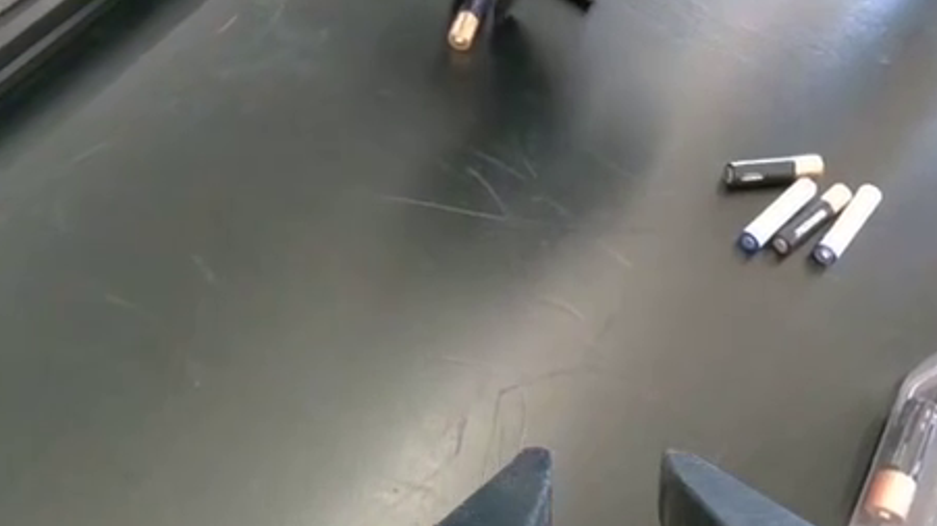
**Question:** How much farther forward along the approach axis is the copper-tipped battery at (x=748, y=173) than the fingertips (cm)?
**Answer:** Approx. 21.1 cm.

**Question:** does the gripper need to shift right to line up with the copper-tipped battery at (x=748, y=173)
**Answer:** Yes

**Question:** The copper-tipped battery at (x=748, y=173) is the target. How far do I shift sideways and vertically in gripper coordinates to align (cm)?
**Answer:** 7.9 cm right, 3.4 cm up.

